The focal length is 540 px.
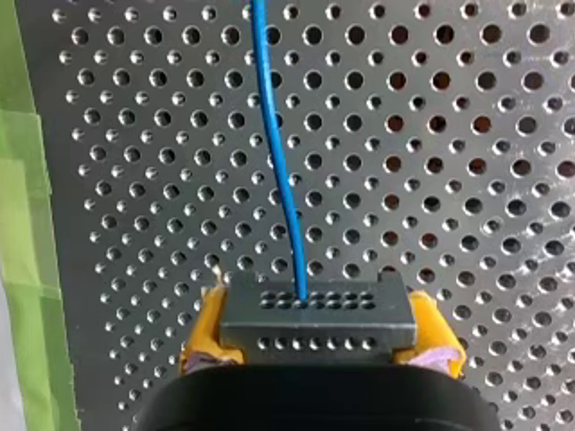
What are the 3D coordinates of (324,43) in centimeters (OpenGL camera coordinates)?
(1.8, 8.1, -25.8)

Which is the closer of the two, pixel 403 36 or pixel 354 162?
pixel 403 36

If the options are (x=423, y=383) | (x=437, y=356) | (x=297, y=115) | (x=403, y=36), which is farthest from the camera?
(x=297, y=115)

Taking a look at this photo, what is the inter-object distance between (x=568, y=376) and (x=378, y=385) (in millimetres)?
258

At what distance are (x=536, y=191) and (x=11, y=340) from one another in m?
0.338

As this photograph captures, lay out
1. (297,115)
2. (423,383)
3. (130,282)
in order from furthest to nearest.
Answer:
1. (130,282)
2. (297,115)
3. (423,383)

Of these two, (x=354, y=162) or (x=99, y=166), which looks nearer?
(x=354, y=162)

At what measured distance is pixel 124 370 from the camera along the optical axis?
0.354m

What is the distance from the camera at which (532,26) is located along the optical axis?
23.6cm

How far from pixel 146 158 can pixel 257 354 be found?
0.205 meters

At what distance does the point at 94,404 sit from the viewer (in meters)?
0.371

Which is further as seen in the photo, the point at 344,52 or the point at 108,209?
the point at 108,209

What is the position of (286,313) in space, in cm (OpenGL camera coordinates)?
(0.0, -2.1, -11.5)

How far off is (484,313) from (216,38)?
0.649 ft

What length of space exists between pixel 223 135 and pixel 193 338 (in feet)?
0.598

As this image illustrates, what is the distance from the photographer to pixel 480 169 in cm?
26.5

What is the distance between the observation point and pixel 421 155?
265 millimetres

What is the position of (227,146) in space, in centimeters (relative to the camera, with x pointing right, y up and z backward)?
(-3.1, 3.6, -28.6)

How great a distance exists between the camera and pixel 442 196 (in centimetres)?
27.0

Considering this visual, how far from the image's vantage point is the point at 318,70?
0.862ft

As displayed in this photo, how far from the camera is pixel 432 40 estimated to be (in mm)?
247

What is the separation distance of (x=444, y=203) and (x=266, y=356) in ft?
0.590

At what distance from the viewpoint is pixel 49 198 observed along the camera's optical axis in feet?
1.055
